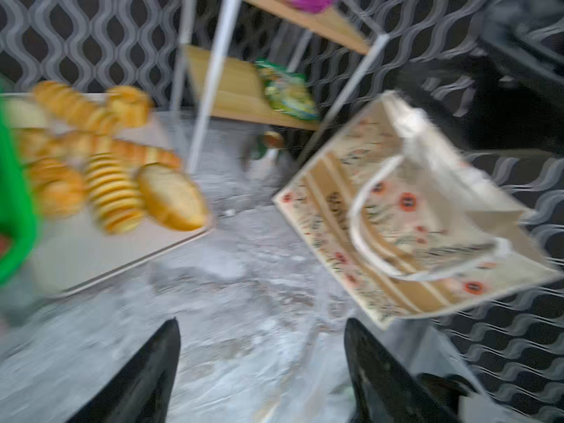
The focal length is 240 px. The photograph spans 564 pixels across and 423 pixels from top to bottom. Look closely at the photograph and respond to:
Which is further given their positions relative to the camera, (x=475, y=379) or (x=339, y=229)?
(x=475, y=379)

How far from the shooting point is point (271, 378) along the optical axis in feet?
1.266

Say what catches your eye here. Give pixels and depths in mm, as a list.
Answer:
- bread tray (96, 256): 339 mm
- brown paper bag (383, 229): 416 mm

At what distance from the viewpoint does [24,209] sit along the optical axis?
24.7 cm

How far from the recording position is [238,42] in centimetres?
60.3

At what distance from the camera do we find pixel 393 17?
1.643 feet

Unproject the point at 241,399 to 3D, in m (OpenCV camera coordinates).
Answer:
(-0.060, 0.252, 0.351)

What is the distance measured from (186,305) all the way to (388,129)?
0.416m

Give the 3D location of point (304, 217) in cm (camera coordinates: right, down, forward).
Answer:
(5.0, 1.0, 55.8)

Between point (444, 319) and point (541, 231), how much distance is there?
276mm

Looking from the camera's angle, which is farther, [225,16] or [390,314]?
[390,314]

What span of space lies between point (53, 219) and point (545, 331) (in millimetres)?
880

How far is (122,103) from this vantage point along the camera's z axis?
0.456 m

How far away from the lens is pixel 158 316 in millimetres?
347

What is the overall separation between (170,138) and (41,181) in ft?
0.864

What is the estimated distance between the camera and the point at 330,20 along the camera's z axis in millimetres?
399

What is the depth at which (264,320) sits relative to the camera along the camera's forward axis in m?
0.427

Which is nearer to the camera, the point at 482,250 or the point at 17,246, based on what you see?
the point at 17,246
